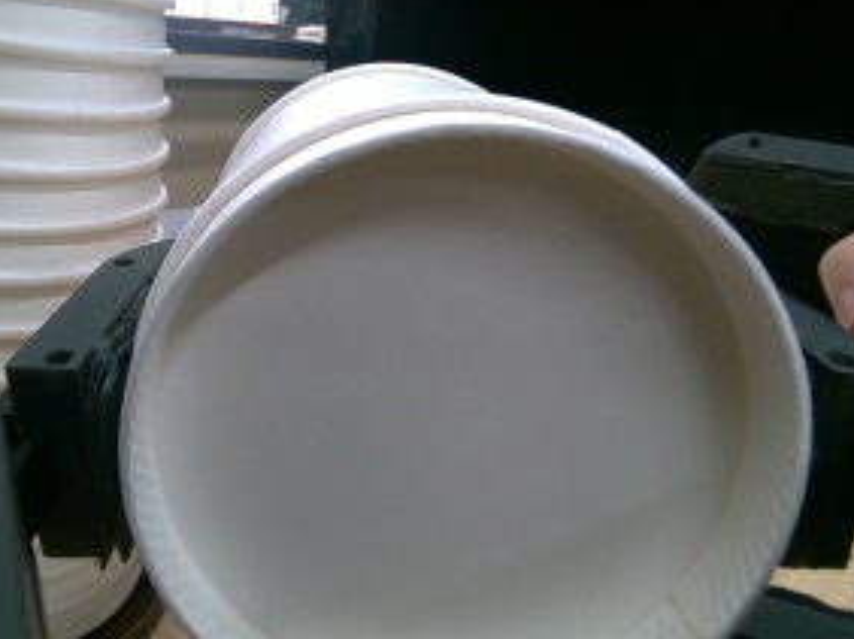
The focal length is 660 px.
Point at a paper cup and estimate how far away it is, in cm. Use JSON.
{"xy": [467, 413], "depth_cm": 7.4}
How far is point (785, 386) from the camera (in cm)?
7.0
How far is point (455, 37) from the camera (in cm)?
143.1
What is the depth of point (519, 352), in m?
0.073
